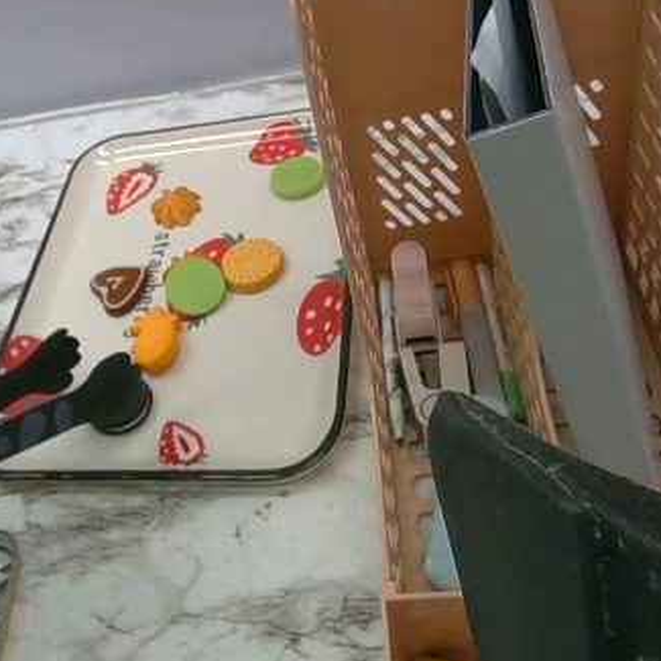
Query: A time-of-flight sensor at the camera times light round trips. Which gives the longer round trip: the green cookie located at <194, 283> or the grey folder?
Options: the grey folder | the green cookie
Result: the green cookie
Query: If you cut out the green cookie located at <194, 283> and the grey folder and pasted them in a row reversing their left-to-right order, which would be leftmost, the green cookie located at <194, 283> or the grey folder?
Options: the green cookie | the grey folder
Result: the grey folder
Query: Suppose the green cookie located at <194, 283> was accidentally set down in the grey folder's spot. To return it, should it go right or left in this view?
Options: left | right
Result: left
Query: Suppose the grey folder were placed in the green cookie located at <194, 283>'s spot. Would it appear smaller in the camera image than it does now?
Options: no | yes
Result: yes
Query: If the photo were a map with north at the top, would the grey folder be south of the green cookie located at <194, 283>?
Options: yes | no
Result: no
